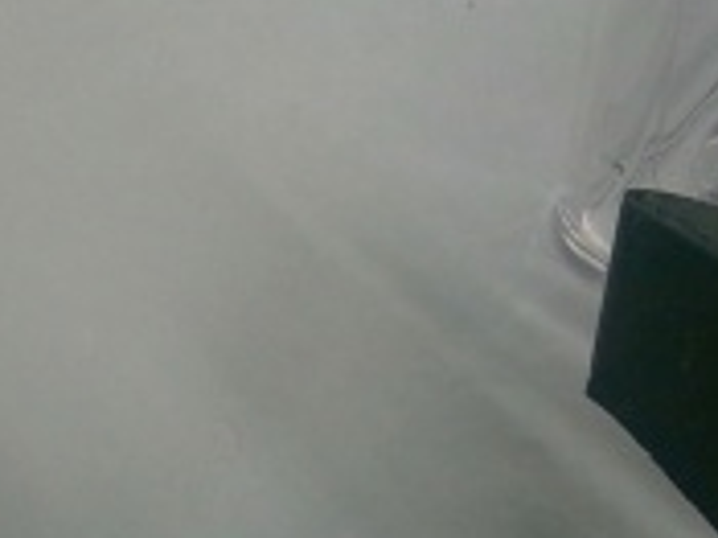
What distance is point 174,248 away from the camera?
0.506 ft

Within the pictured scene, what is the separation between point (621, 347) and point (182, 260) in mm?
78

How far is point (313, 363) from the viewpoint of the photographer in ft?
0.469

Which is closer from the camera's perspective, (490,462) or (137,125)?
(490,462)

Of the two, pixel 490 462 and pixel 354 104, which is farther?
pixel 354 104

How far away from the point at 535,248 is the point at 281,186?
4.3 centimetres

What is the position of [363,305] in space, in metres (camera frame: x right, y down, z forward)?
(0.000, 0.006, 0.146)

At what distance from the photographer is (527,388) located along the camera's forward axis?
138mm

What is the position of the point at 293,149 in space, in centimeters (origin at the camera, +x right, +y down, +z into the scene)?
(-1.2, -2.1, 15.9)

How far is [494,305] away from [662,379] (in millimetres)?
49

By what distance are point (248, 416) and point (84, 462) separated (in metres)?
0.028

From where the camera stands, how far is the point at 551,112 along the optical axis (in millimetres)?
156

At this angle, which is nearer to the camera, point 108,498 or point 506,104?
point 108,498

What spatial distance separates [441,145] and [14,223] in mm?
79

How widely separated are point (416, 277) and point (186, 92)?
58mm

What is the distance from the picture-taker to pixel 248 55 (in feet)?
0.556

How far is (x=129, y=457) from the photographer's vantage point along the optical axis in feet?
0.459

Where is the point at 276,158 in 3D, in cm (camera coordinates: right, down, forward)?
(-1.5, -2.0, 15.9)

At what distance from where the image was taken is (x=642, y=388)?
0.324 ft

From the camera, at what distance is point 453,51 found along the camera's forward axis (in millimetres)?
164

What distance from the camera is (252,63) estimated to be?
168 mm
